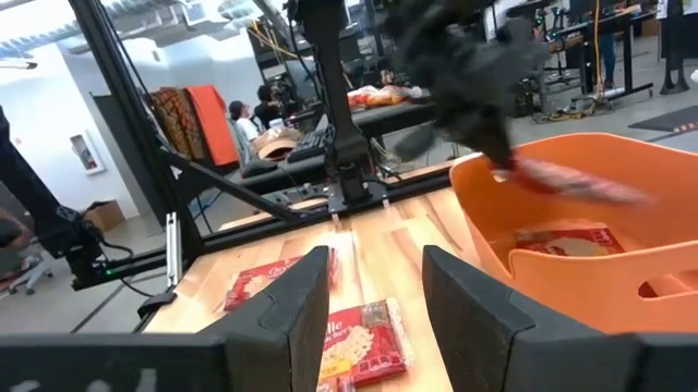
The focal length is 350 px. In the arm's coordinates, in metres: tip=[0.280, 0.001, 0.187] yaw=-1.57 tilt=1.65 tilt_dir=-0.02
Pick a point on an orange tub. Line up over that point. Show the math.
Orange tub: pixel (589, 288)
Going straight down, the gripper lands: below the image
Offset right in the image ~ 0.124 m
Offset up in the image ~ 0.101 m
Image right, in the arm's axes = (cos(yaw), sin(yaw)) = (cos(-1.57), sin(-1.57)) = (0.001, -1.000)
Image up, in the arm's axes = (-sin(yaw), cos(yaw)) = (1.000, 0.001)
Move = offset right * image right + offset up * image up = 0.124 * (0.001, -1.000) + 0.101 * (1.000, 0.001) = (0.101, -0.124) m
Target = tip + move = (0.280, 0.001) + (0.101, -0.124) = (0.381, -0.123) m
Distance to move = sqrt(0.101**2 + (-0.124)**2) = 0.160 m
Lined up before moving (within 0.02 m)? 0.160 >= 0.02, so no
